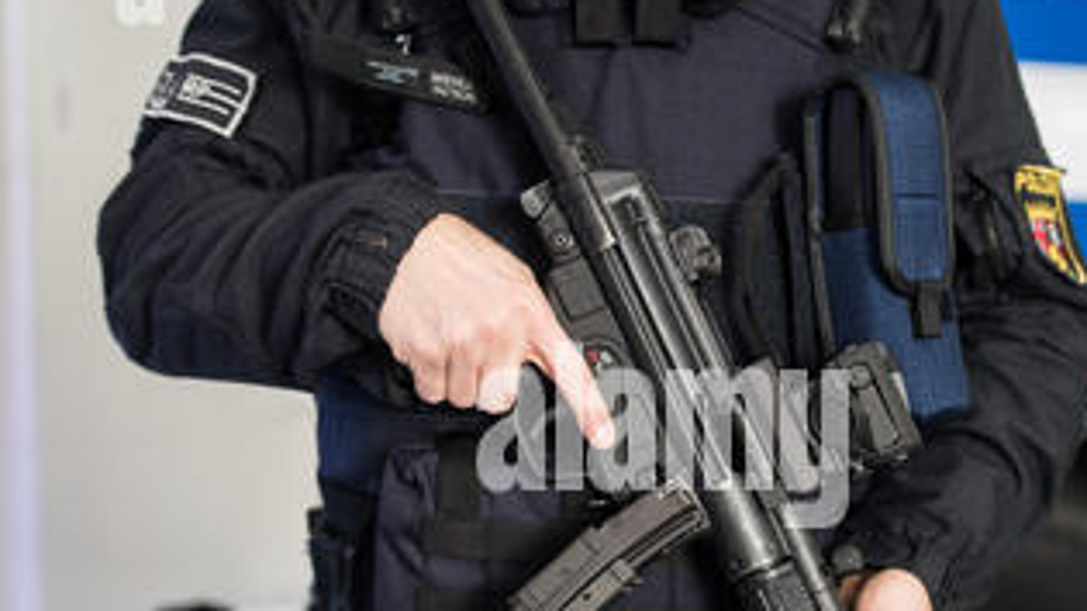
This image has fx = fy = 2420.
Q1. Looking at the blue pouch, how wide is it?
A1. 0.3 feet

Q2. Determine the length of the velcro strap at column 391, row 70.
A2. 0.4 feet

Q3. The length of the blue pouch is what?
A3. 0.8 feet

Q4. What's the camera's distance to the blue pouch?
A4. 5.8 feet

